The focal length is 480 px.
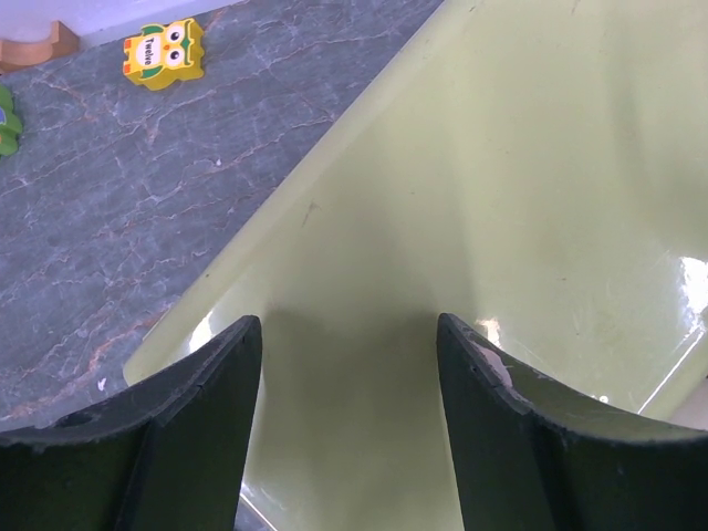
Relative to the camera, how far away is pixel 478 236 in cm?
15.3

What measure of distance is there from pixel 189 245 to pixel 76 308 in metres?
0.12

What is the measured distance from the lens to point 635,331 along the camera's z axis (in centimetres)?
14.7

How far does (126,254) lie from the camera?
0.41 metres

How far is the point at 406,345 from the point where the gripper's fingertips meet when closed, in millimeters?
20

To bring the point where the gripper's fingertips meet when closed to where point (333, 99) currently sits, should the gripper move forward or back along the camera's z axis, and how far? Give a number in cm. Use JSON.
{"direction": "forward", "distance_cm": 24.1}

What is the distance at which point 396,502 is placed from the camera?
5.91 inches

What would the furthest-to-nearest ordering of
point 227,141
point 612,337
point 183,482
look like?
1. point 227,141
2. point 612,337
3. point 183,482

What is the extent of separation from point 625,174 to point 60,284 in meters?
0.43

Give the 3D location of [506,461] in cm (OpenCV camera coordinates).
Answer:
(2.7, 3.5, 8.4)

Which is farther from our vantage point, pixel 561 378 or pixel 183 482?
pixel 561 378

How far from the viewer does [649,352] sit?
0.15m

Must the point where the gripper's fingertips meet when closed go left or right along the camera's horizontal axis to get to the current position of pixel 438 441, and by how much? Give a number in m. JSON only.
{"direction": "right", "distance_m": 0.029}

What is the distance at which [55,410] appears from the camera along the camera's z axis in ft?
1.29

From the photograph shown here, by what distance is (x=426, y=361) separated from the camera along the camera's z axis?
15.2 centimetres

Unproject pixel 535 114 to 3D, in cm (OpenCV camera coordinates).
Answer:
(5.9, -4.9, 15.4)

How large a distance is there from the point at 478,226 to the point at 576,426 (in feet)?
0.31

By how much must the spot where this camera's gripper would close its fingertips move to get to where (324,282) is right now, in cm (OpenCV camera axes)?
(-0.7, -1.3, 0.6)

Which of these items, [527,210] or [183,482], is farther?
[527,210]

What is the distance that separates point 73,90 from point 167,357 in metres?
0.41

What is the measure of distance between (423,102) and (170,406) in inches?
4.79

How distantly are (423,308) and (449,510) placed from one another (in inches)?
2.52

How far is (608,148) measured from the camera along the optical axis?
15.2 centimetres

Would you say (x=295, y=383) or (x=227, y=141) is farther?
(x=227, y=141)

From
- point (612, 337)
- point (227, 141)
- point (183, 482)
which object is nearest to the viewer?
point (183, 482)

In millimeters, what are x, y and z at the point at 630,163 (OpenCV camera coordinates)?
(88, -32, 151)

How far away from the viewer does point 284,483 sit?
152mm
